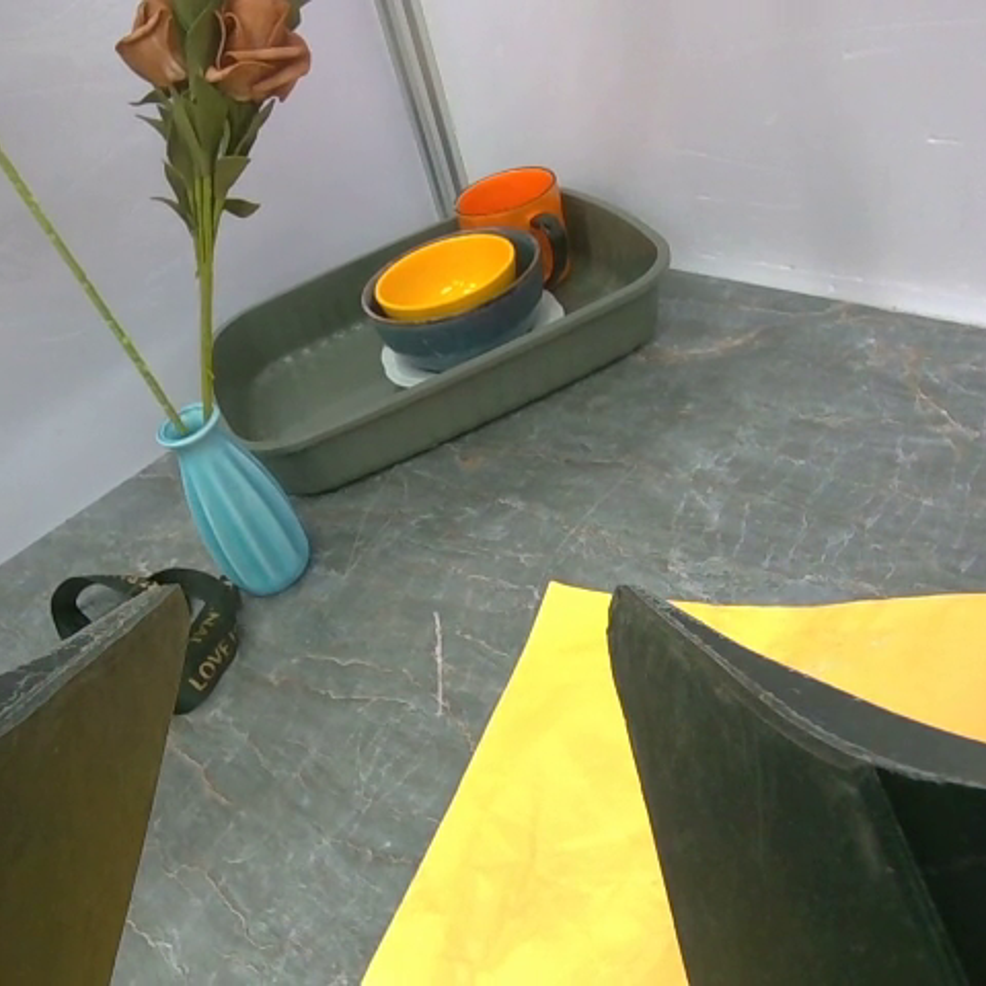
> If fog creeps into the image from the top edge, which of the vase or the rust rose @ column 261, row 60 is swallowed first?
The rust rose
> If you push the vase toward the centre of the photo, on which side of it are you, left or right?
Left
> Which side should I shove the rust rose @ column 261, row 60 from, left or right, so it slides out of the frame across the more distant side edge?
Left
